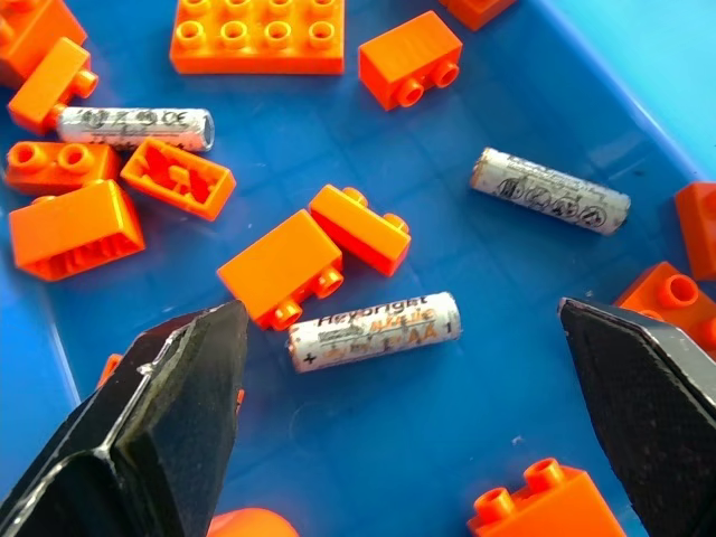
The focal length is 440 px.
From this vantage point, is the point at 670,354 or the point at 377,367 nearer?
the point at 670,354

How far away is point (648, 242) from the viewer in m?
0.140

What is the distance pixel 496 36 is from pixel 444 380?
129 mm

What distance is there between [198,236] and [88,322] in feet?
0.135

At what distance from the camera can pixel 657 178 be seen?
146 mm

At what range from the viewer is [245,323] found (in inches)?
3.79

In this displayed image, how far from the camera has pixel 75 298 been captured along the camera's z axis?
5.28 inches

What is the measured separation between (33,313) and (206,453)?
0.096 metres

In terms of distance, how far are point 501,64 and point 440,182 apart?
0.055 m

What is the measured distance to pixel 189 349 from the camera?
7.1 cm

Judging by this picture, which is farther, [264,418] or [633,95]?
[633,95]

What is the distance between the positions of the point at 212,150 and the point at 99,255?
5.0cm

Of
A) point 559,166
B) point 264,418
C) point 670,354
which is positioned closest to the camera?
point 670,354

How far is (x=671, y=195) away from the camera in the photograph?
0.145 metres

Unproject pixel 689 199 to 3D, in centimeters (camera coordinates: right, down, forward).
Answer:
(10.7, -2.3, 13.9)

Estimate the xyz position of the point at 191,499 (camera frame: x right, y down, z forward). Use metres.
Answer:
(-0.024, 0.035, 0.066)

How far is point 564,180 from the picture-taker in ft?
0.442

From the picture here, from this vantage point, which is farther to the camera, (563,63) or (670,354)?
(563,63)

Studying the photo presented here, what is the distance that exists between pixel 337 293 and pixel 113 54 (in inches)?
5.02

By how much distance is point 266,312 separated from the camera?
0.126m

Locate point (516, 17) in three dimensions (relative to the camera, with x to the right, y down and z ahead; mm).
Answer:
(62, -97, 166)

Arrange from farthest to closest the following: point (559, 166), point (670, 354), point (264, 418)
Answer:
point (559, 166), point (264, 418), point (670, 354)

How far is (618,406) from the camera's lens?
7.7cm
